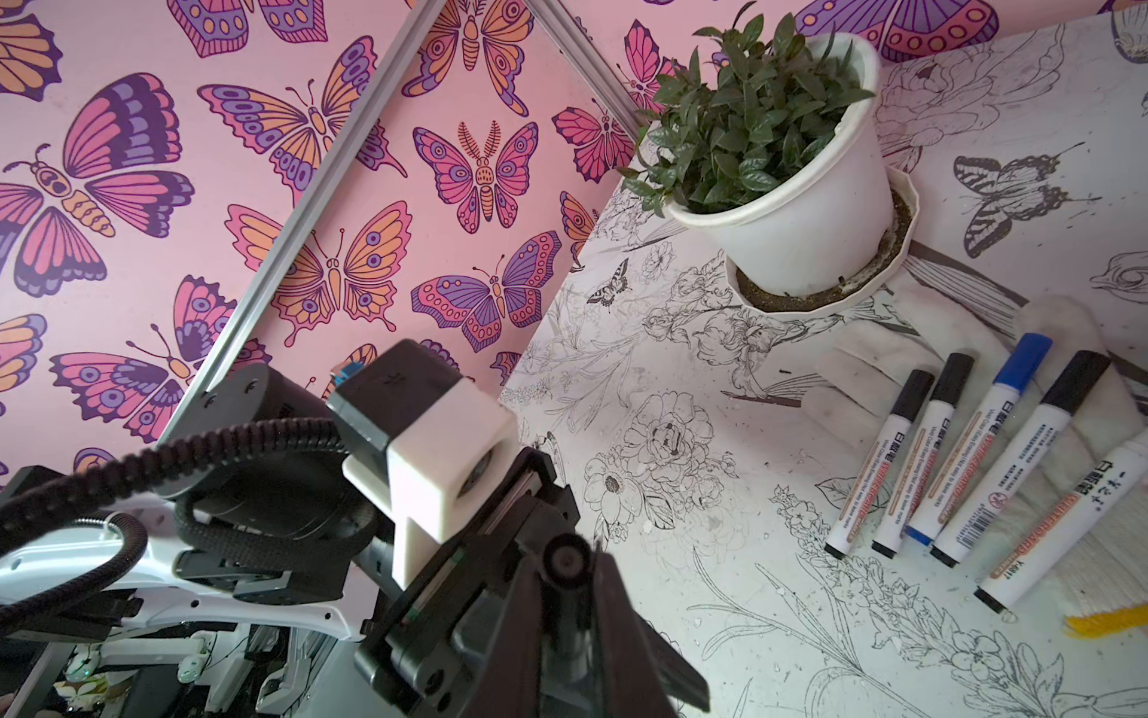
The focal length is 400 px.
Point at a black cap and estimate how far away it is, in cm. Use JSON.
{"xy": [954, 375], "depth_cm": 27.1}
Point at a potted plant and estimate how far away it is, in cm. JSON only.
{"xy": [791, 100], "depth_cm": 29.0}
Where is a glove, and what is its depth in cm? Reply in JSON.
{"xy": [870, 362], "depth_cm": 31.8}
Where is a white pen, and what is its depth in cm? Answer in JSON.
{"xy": [891, 437], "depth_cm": 28.2}
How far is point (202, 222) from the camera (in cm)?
54.2
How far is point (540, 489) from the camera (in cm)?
19.2
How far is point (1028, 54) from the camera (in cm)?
33.4
